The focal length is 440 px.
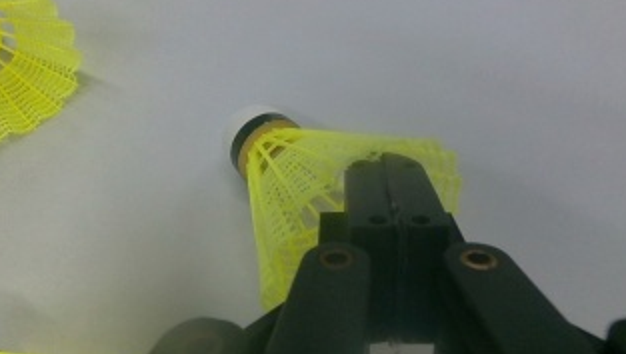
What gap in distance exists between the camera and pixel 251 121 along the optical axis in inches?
6.57

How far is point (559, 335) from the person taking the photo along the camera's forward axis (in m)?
0.05

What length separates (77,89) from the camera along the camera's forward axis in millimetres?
196

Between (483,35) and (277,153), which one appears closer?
(277,153)

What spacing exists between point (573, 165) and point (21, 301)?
7.94 inches

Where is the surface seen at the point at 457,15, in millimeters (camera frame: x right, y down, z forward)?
(68, -76, 196)

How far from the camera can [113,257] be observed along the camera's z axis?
0.519 feet

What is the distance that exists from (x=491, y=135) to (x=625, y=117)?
0.06 metres

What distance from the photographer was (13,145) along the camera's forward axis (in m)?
0.18

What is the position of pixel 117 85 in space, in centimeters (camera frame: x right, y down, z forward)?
(-8.6, -4.1, 19.5)

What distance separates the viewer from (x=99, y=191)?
171 millimetres

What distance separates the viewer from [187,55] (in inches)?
7.86

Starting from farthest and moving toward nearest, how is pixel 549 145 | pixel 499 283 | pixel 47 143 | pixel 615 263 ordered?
1. pixel 47 143
2. pixel 549 145
3. pixel 615 263
4. pixel 499 283

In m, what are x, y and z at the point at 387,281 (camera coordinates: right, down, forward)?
(0.014, 0.019, 0.081)

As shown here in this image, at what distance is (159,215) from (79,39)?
106 millimetres

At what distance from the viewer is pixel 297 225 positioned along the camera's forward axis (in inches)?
5.22

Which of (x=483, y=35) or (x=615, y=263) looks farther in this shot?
(x=483, y=35)

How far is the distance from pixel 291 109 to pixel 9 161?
115 millimetres

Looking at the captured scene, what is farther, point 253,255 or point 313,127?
point 313,127

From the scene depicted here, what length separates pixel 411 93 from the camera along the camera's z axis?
0.586 ft

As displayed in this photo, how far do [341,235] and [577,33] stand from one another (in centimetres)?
16.9

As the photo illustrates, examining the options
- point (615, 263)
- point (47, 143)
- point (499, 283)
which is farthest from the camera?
point (47, 143)

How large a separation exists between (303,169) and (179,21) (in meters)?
0.12
